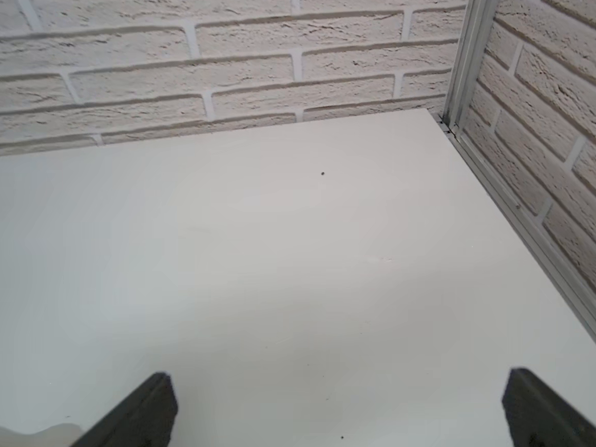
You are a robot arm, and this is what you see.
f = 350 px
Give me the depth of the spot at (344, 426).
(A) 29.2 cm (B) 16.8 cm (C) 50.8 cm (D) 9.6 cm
A

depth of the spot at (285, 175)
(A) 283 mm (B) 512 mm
B

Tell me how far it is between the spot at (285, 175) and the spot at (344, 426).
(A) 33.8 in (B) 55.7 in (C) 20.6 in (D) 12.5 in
D

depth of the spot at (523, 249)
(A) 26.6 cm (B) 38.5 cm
B

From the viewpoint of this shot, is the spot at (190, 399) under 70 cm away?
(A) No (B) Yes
B

